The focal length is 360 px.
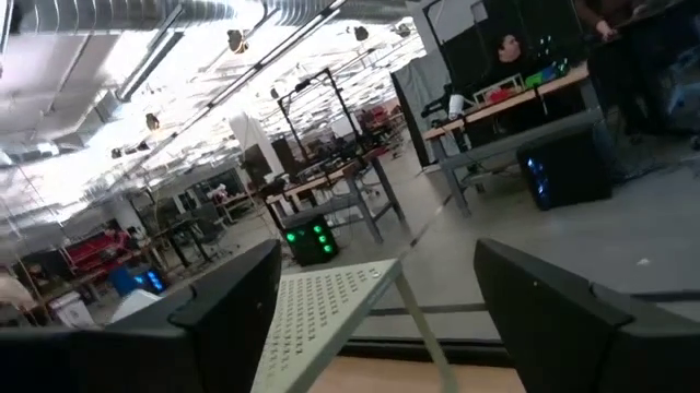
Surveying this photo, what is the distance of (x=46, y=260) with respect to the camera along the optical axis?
408.6cm

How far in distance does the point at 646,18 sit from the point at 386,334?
9.863ft

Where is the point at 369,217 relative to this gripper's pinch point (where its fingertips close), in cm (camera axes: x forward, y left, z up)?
(341.3, -19.2, -20.9)

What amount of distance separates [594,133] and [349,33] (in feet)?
11.502

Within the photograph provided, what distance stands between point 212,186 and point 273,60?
189.0 centimetres

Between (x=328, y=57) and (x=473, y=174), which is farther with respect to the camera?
(x=328, y=57)

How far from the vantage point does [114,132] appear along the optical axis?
14.937 feet

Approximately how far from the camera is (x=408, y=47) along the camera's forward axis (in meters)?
5.057

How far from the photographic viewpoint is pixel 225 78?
468.0 cm

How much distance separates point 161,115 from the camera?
4.671 metres

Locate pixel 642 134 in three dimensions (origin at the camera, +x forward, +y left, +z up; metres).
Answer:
(2.756, -2.302, 0.469)

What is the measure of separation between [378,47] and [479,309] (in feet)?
13.485

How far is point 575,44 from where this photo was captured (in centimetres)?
261.0

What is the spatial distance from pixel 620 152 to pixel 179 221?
15.836 feet

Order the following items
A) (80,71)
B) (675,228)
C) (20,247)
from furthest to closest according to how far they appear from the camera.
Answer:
(20,247), (80,71), (675,228)

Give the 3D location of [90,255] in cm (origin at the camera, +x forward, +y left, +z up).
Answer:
(432.5, 317.1, -75.4)

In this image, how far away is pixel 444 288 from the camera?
7.274 ft

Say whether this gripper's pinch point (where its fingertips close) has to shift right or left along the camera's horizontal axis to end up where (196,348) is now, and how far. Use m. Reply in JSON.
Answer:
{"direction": "left", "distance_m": 0.036}

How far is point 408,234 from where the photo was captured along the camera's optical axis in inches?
132.02

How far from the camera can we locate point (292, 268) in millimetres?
3969

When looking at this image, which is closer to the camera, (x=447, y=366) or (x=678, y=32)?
(x=447, y=366)

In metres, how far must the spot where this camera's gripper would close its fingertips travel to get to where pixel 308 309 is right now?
0.247

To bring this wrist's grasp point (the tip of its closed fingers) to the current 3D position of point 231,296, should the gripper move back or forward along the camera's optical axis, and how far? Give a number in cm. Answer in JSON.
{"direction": "back", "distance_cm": 3.8}

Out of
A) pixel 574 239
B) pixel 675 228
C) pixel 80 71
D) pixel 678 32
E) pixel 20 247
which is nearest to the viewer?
pixel 675 228

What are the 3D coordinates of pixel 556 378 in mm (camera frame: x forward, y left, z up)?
(72, -42, -38)

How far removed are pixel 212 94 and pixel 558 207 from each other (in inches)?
169.01
